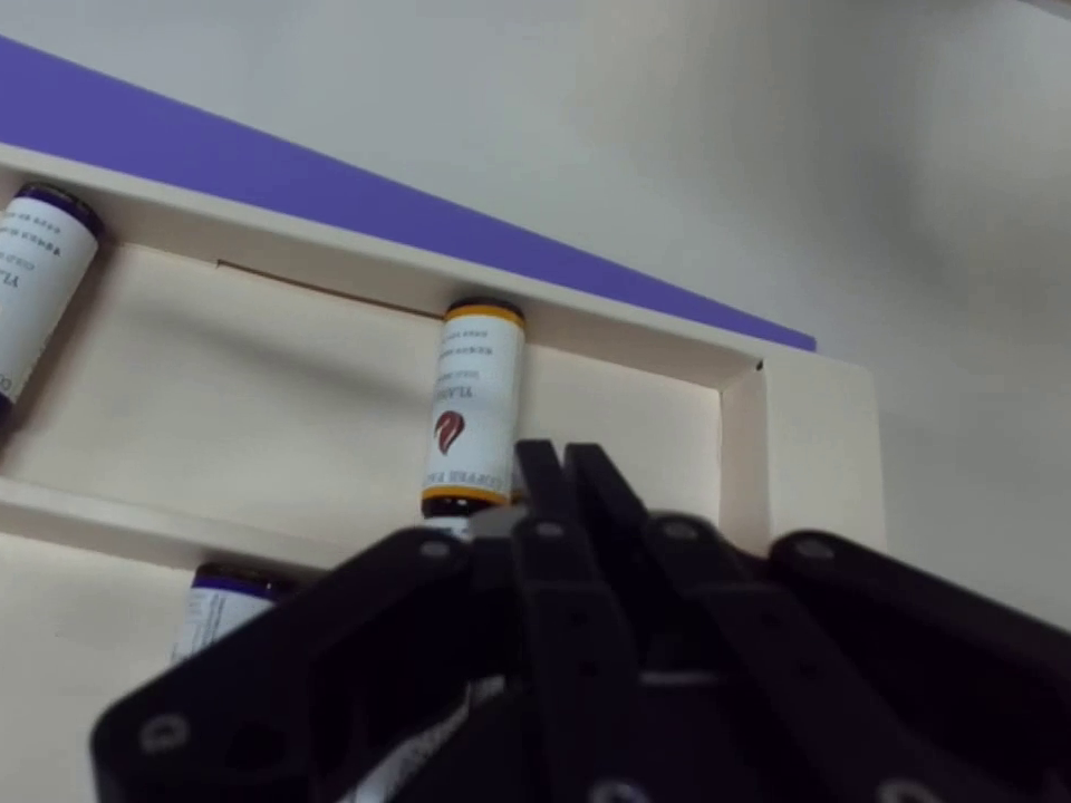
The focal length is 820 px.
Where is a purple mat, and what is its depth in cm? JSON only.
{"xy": [258, 166], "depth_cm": 26.0}
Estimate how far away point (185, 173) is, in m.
0.253
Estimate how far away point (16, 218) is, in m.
0.209
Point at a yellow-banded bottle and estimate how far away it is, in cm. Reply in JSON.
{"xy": [478, 402], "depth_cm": 21.7}
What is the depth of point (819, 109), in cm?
32.7
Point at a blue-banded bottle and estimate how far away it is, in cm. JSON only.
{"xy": [7, 294], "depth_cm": 20.2}
